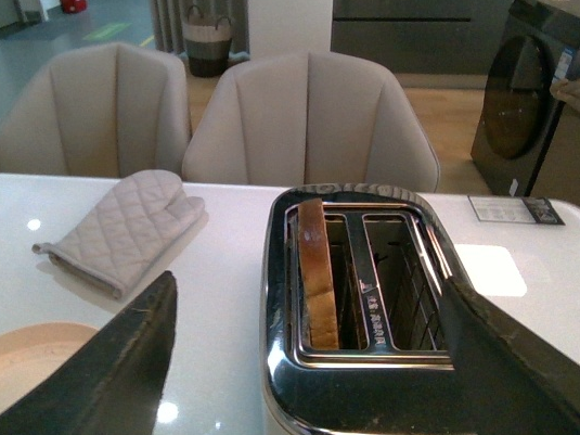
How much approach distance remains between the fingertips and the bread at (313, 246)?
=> 0.19 meters
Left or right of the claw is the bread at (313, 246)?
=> right
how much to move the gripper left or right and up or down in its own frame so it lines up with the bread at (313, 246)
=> right: 0.02 meters, down: 0.13 meters
